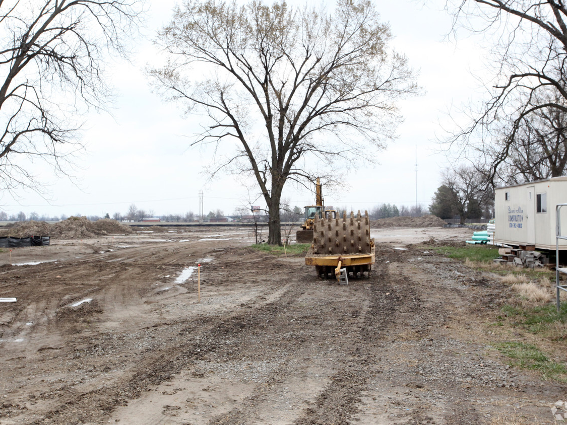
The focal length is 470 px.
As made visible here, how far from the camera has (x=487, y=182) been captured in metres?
20.2

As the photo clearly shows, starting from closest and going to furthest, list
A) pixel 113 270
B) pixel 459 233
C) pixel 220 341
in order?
pixel 220 341
pixel 113 270
pixel 459 233

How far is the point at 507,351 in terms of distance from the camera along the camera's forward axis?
714 cm

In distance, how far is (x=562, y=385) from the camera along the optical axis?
18.6 ft

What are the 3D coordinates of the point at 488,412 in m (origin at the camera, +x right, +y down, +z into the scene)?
(2.12, 2.07, 4.88)

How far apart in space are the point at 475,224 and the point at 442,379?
67.1 m

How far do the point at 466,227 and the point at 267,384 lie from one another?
228 ft

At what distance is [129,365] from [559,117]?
31.6 metres

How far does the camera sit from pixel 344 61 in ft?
96.5

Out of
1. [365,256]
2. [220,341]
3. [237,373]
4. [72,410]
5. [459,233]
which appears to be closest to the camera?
[72,410]

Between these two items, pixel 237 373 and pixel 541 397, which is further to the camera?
pixel 237 373

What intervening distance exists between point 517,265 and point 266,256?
13245mm

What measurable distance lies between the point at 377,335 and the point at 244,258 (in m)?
18.1

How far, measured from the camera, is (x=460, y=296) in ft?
40.9

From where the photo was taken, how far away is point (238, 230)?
7261cm

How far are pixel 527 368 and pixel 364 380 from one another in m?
2.25

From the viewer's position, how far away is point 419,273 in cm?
1755

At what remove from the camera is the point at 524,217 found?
18478 millimetres

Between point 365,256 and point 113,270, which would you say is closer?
point 365,256

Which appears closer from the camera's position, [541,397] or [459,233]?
[541,397]

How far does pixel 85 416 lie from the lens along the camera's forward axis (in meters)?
4.84

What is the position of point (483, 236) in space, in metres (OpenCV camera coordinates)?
(13.14, 1.61, 31.07)

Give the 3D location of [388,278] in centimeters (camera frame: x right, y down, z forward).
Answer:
(362, 229, 1626)
